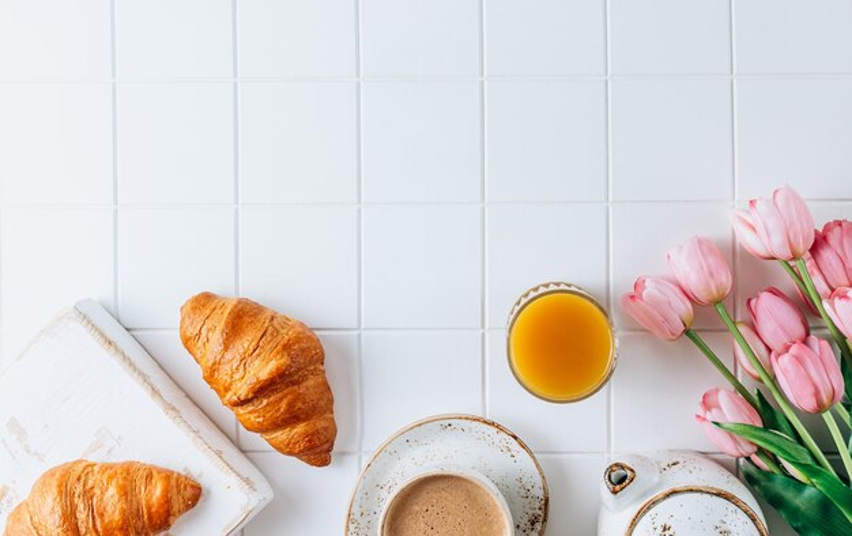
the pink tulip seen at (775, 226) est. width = 5cm
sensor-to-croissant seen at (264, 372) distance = 83cm
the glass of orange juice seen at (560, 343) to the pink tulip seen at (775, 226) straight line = 17cm
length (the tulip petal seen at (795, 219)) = 5cm
